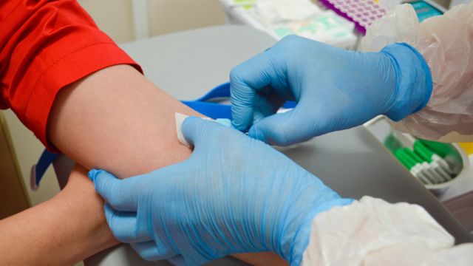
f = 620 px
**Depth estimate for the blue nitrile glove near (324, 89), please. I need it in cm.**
54.5 cm from the camera.

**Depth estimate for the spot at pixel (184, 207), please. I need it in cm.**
47.7 cm from the camera.

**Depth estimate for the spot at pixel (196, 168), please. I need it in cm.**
48.1 cm from the camera.

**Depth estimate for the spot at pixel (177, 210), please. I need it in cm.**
47.9 cm from the camera.

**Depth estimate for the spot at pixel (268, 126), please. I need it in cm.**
52.9 cm from the camera.

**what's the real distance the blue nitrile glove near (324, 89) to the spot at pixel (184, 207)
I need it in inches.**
Somewhere around 6.5 in.

